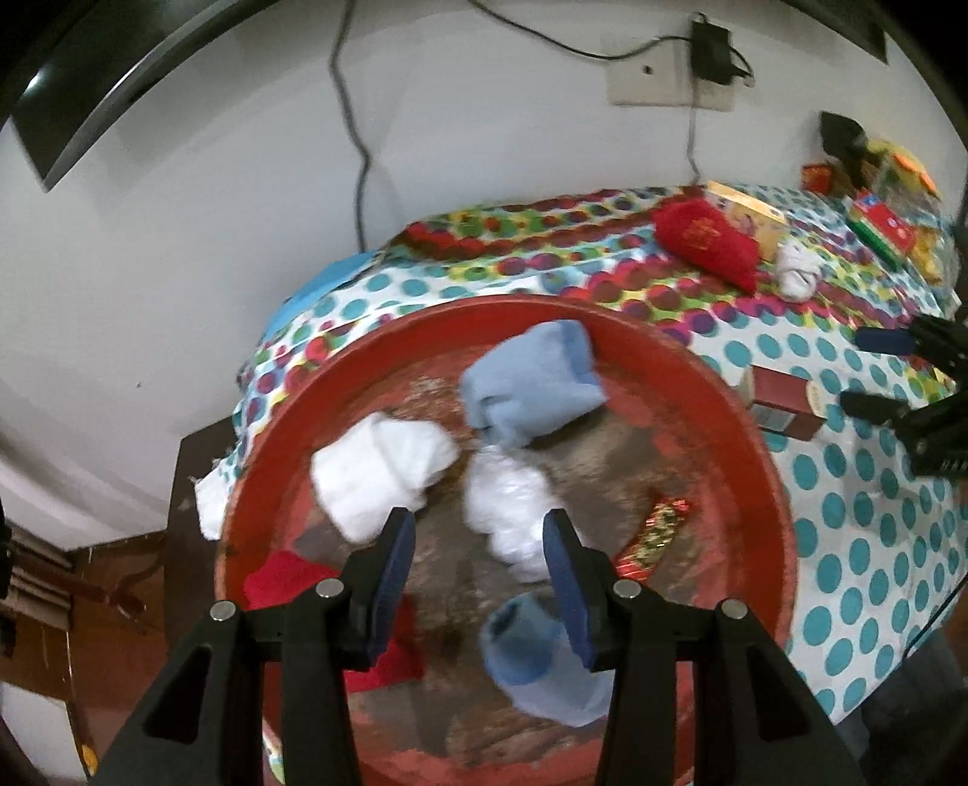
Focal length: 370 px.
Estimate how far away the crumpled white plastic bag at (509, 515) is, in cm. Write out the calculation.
Physical size ≈ 4.2 cm
Endpoints: (488, 539), (546, 477)
Apparent size = √((546 - 488)² + (539 - 477)²) = 85 px
Distance = focal length × physical size / apparent size = 370 × 4.2 / 85 = 18.3 cm
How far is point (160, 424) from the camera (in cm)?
49.7
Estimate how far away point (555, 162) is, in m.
0.316
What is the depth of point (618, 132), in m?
0.287
